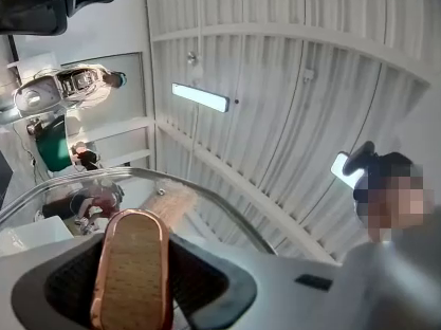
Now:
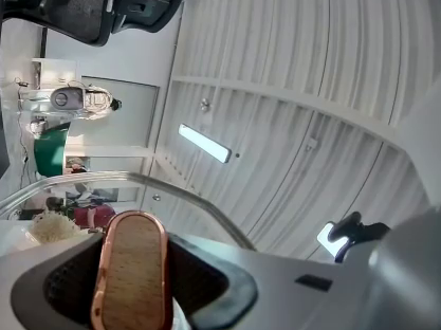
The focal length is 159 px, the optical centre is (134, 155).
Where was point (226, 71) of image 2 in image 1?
[205, 18]
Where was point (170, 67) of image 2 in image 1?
[147, 29]
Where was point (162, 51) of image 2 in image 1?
[134, 15]
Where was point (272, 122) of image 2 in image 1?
[263, 60]
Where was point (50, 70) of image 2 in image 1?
[28, 70]
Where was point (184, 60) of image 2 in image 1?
[159, 18]
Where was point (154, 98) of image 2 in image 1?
[140, 65]
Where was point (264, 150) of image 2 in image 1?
[262, 90]
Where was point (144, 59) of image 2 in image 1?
[118, 29]
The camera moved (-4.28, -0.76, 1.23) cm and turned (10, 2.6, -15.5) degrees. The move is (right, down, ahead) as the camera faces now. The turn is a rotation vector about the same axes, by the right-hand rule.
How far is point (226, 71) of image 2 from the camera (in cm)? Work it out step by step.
Match in image 1: (205, 18)
Lens distortion: too large to triangulate
Depth by eye ~ 208.6 cm
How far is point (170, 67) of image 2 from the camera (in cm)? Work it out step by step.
Match in image 1: (147, 29)
Lens distortion: too large to triangulate
Depth by eye ~ 325.0 cm
